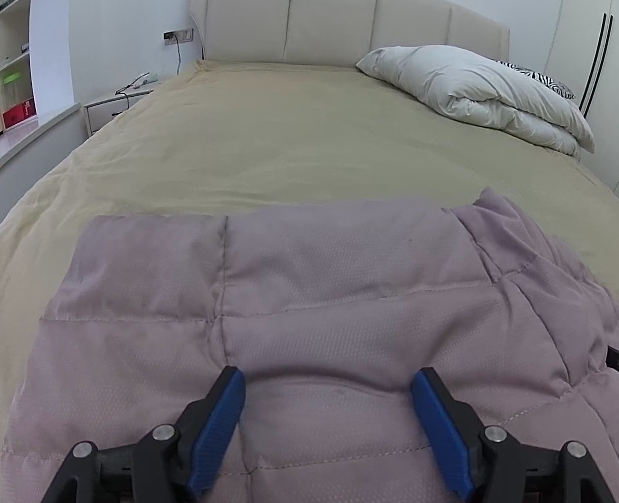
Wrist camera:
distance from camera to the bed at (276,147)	42 centimetres
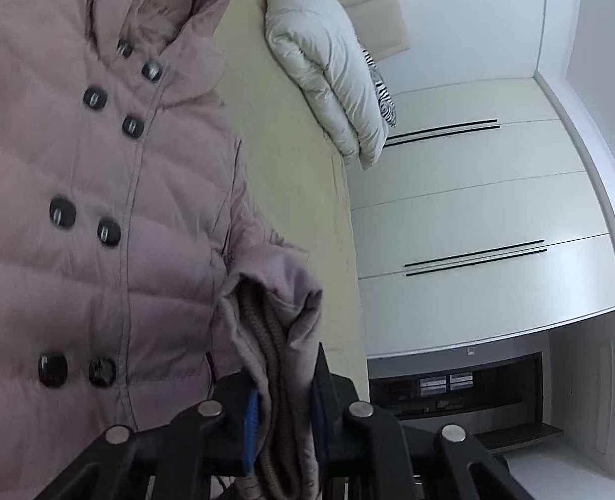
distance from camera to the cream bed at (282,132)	74 centimetres
